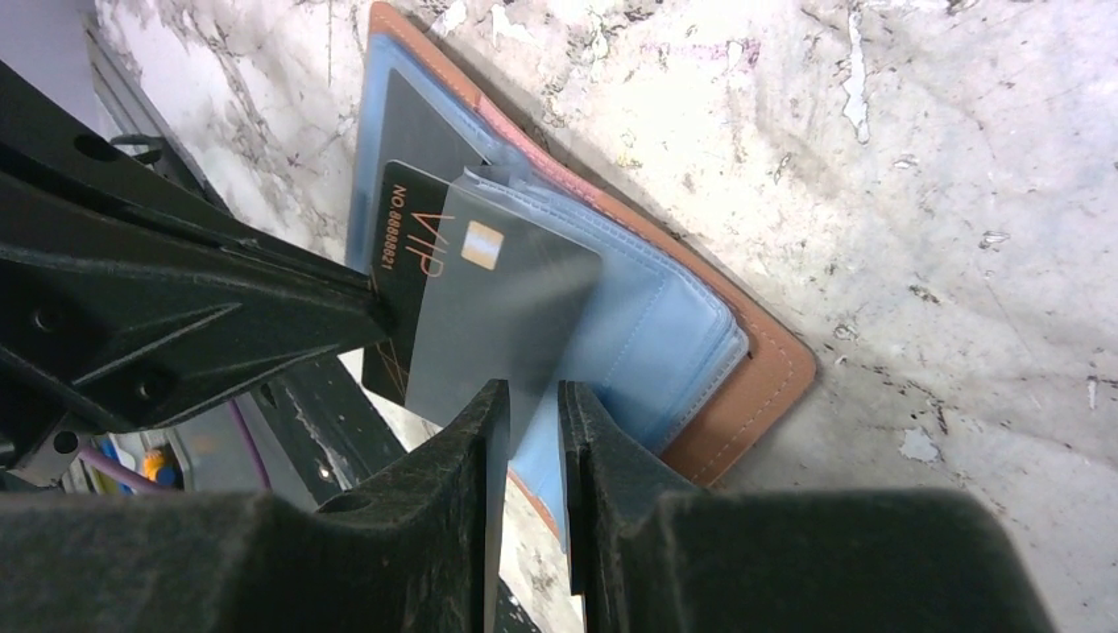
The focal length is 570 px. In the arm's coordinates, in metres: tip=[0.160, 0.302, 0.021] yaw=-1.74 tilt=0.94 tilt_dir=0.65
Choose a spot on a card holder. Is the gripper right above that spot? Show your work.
Card holder: at (738, 396)
Going straight down, the gripper lands at: (549, 385)
Offset right in the image ≈ 0.051 m
Offset up in the image ≈ 0.011 m
Image right, in the arm's axes = (cos(yaw), sin(yaw)) = (cos(-1.74), sin(-1.74)) = (-0.168, -0.986)
Image up, in the arm's axes = (-sin(yaw), cos(yaw)) = (0.986, -0.168)
Move = offset right × image right + offset up × image up = 0.051 × (-0.168, -0.986) + 0.011 × (0.986, -0.168) = (0.002, -0.052) m
Target = tip + move = (0.160, 0.302) + (0.002, -0.052) = (0.162, 0.250) m
Distance to move = √(0.002² + (-0.052)²) = 0.052 m
Lined up (within 0.02 m)? 0.052 ≥ 0.02, so no
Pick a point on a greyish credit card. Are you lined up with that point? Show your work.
Greyish credit card: at (508, 290)
Going straight down, the gripper lands at: (549, 385)
Offset right in the image ≈ -0.007 m
Offset up in the image ≈ 0.026 m
Image right, in the arm's axes = (cos(yaw), sin(yaw)) = (cos(-1.74), sin(-1.74)) = (-0.168, -0.986)
Image up, in the arm's axes = (-sin(yaw), cos(yaw)) = (0.986, -0.168)
Move = offset right × image right + offset up × image up = -0.007 × (-0.168, -0.986) + 0.026 × (0.986, -0.168) = (0.027, 0.003) m
Target = tip + move = (0.160, 0.302) + (0.027, 0.003) = (0.187, 0.305) m
Distance to move = √(0.027² + 0.003²) = 0.027 m
Lined up (within 0.02 m)? 0.027 ≥ 0.02, so no
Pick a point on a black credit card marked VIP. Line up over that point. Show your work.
Black credit card marked VIP: at (409, 264)
Going straight down, the gripper lands at: (549, 385)
Offset right in the image ≈ -0.029 m
Offset up in the image ≈ 0.032 m
Image right, in the arm's axes = (cos(yaw), sin(yaw)) = (cos(-1.74), sin(-1.74)) = (-0.168, -0.986)
Image up, in the arm's axes = (-sin(yaw), cos(yaw)) = (0.986, -0.168)
Move = offset right × image right + offset up × image up = -0.029 × (-0.168, -0.986) + 0.032 × (0.986, -0.168) = (0.036, 0.023) m
Target = tip + move = (0.160, 0.302) + (0.036, 0.023) = (0.196, 0.325) m
Distance to move = √(0.036² + 0.023²) = 0.043 m
Lined up before the move (within 0.02 m)? 0.043 ≥ 0.02, so no
